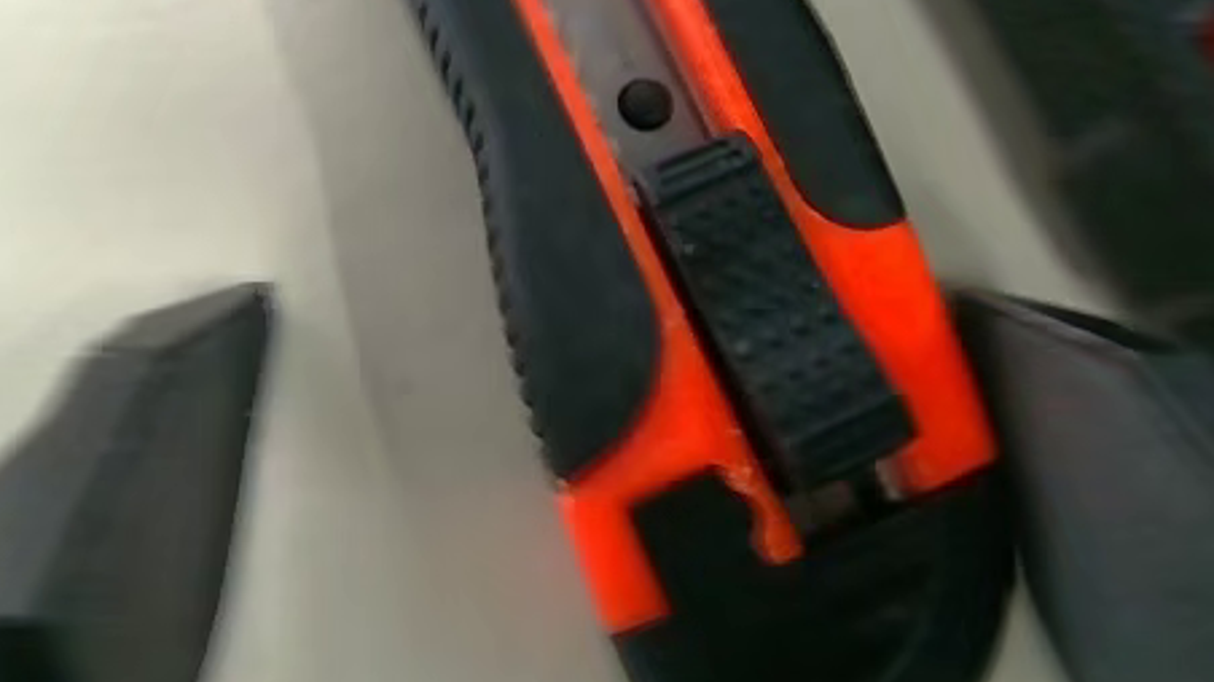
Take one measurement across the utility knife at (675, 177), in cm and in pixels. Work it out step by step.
Actual span ≈ 3.5 cm
Endpoints: (490, 243), (860, 112)
Span in pixels = √((860 − 490)² + (243 − 112)²) = 393 px
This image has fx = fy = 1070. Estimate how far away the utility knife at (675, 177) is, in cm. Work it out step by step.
Distance from the camera = focal length × actual span ÷ span in pixels = 1070 × 3.5 ÷ 393 = 9.5 cm
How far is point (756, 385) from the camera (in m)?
0.088
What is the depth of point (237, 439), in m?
0.092
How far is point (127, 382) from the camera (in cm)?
7.8
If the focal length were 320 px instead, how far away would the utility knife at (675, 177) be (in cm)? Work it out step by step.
Distance from the camera = focal length × actual span ÷ span in pixels = 320 × 3.5 ÷ 393 = 2.8 cm
